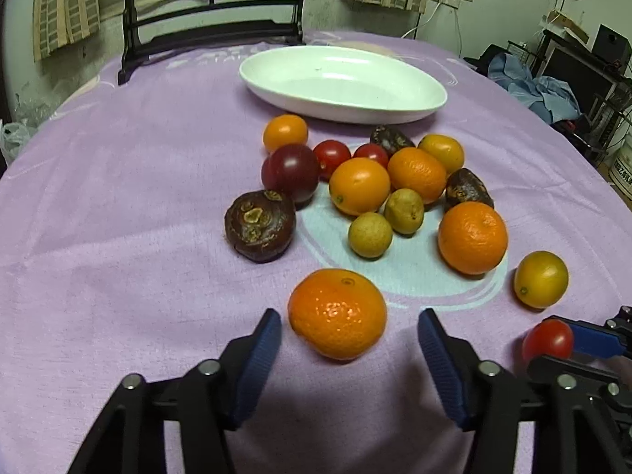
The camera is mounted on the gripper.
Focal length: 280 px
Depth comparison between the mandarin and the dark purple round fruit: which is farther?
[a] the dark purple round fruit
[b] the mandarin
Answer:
[a] the dark purple round fruit
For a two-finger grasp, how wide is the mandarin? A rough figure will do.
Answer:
4 cm
